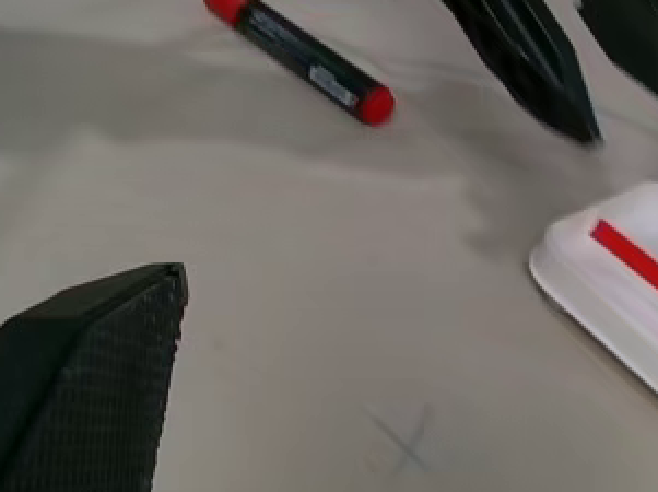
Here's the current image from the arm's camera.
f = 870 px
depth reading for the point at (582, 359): 307 mm
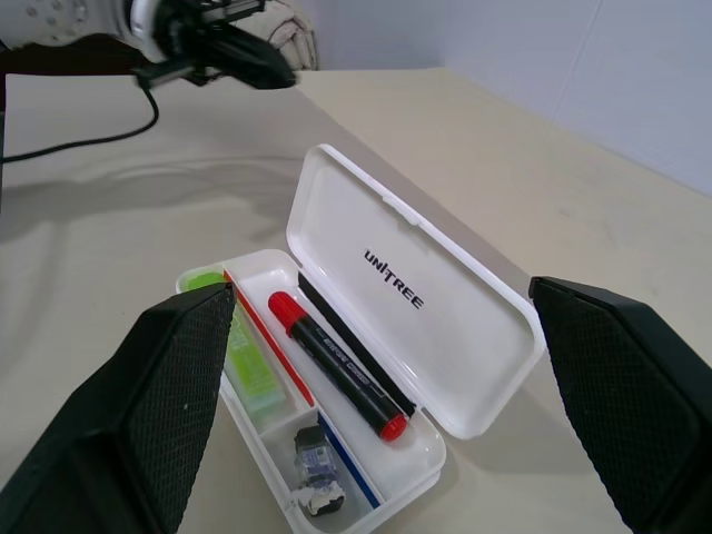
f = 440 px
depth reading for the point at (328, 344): 284 mm
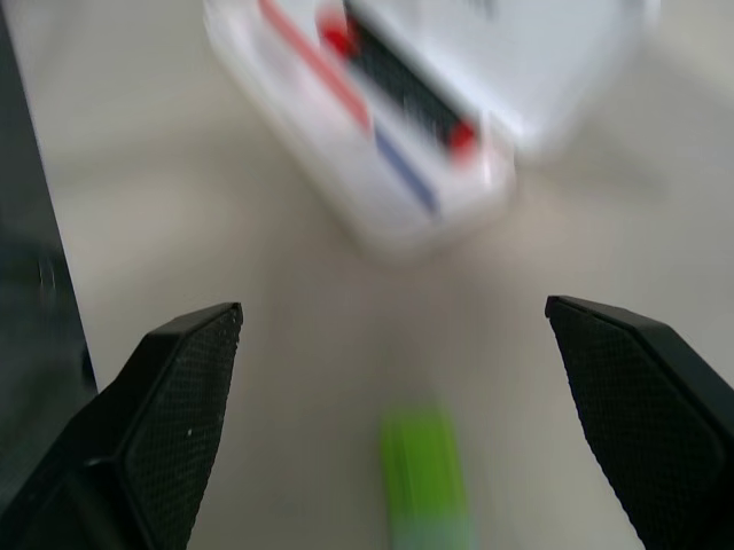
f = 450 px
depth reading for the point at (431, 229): 222 mm
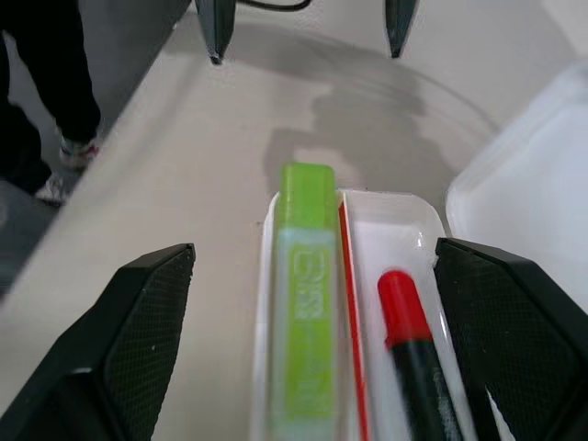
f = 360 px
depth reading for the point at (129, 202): 214 mm
